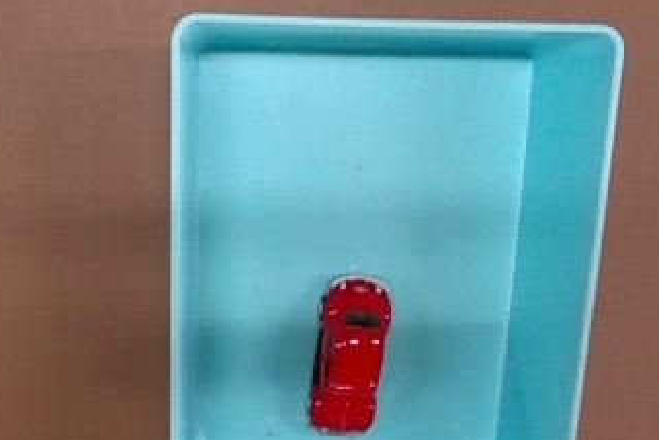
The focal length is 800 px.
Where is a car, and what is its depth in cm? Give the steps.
Pixel: (350, 359)
Edges: (337, 432), (362, 278)
Size in pixels = √((362 − 337)² + (432 − 278)²) = 156 px
Real size ≈ 10.2 cm
Depth = focal length × real size ÷ size in pixels = 800 × 10.2 ÷ 156 = 52.3 cm
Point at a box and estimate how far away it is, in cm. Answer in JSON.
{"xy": [559, 279], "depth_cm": 47.7}
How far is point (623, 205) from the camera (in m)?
0.537
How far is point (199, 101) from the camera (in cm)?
51.8
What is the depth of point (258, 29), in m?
0.444
